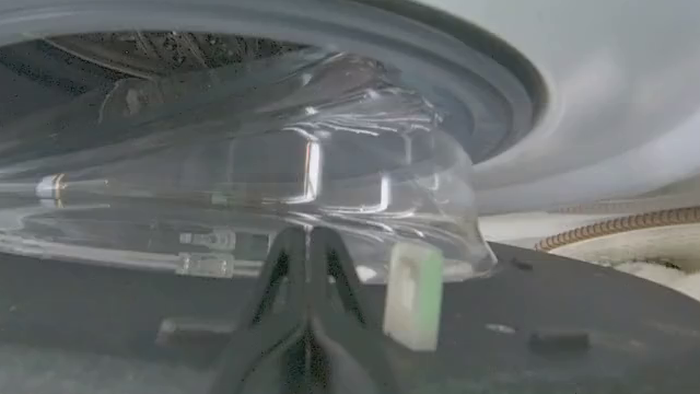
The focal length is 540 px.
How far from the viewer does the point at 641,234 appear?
0.46 m

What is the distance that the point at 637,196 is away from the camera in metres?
0.36

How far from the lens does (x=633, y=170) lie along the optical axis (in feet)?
1.00

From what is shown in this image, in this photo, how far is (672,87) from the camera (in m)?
0.20

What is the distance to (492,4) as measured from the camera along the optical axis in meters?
0.15

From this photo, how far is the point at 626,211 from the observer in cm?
43.3

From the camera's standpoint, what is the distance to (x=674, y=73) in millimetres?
190

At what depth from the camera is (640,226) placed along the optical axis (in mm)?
439
